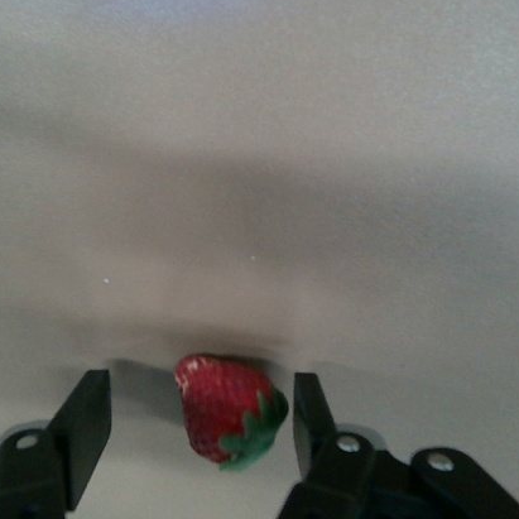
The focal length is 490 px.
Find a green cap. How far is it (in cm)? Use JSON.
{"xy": [259, 432], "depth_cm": 13.8}
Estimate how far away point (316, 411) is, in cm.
13.0
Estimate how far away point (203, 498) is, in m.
0.176
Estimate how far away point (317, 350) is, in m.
0.160
